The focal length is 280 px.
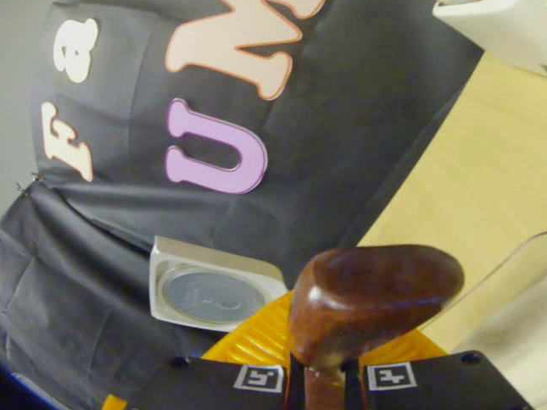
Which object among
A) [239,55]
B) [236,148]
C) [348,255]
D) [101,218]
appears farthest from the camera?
[101,218]

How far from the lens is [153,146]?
0.72 m

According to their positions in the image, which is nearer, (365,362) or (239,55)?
(365,362)

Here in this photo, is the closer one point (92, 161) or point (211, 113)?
point (211, 113)

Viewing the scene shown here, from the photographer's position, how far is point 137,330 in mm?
669

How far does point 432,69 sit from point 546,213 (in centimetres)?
45.6

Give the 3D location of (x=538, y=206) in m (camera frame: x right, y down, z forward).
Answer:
(0.308, 0.012, 0.209)

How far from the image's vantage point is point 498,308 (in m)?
0.22

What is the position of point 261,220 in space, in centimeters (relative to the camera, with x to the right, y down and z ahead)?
(-3.6, 5.3, 80.5)

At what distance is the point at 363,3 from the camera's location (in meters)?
0.40

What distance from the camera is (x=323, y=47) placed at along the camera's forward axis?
0.49 m

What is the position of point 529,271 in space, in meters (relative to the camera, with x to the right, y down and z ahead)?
(0.278, 0.098, 0.198)

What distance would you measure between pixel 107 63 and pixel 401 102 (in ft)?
2.67

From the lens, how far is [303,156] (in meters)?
0.66

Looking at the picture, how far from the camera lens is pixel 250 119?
0.62 metres

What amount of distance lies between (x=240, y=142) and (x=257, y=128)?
0.06 metres

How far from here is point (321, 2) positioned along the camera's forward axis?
1.375 feet

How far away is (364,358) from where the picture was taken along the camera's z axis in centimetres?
8.0

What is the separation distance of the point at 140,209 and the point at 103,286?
1.105 feet

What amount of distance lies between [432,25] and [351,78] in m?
0.24

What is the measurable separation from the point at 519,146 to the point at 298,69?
1.544 ft

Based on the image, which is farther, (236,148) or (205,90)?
(236,148)

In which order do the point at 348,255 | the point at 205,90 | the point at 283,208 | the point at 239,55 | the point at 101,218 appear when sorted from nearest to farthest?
the point at 348,255, the point at 239,55, the point at 205,90, the point at 283,208, the point at 101,218
